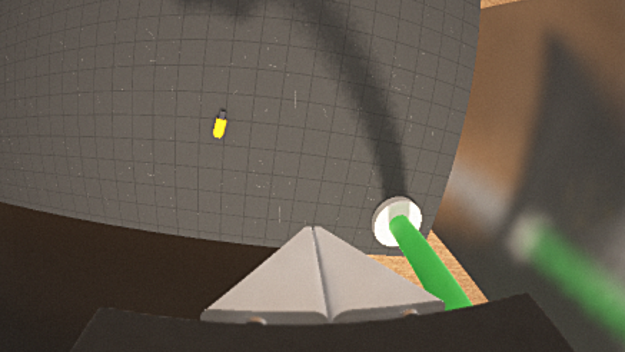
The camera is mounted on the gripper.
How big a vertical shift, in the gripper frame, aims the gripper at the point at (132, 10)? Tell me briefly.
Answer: Offset is 20 cm up.
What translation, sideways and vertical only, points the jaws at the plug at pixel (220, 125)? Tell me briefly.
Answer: Translate 11 cm left and 1 cm up.
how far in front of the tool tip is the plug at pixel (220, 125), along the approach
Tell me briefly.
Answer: Something like 29 cm.
